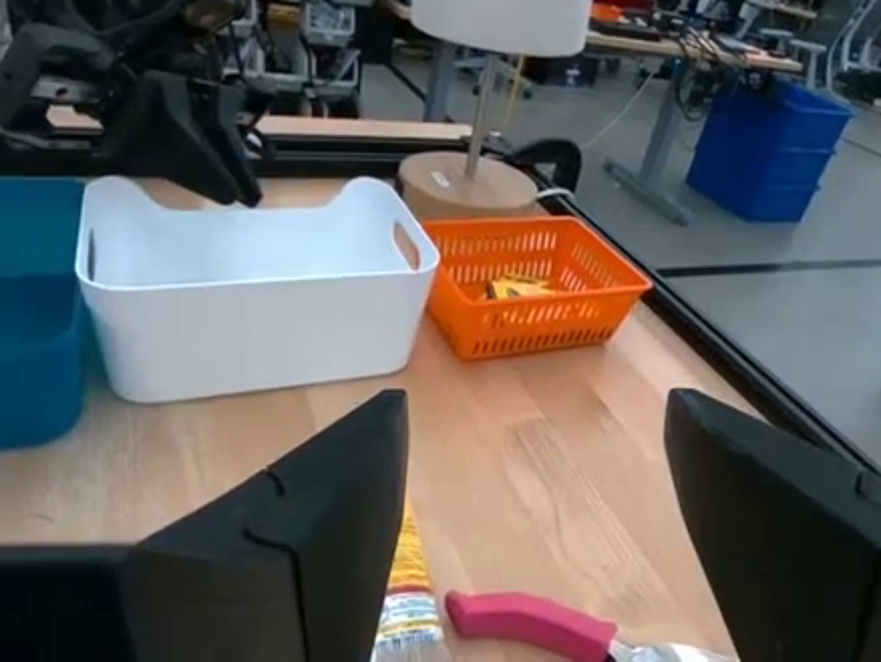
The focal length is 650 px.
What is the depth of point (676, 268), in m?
2.64
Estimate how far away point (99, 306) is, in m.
0.32
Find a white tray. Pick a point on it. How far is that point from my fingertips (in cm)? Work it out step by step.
Where the fingertips would meet: pixel (538, 412), depth: about 10.9 cm
White tray: pixel (250, 298), depth: about 34.3 cm
Forward = object depth - fingertip depth = 34.3 - 10.9 = 23.4 cm
Right of the fingertips: about -12.9 cm
Down from the fingertips: about -2.0 cm
Distance = sqrt(forward^2 + right^2 + down^2) = sqrt(23.4^2 + (-12.9)^2 + (-2.0)^2) = 26.8 cm
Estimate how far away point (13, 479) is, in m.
0.31
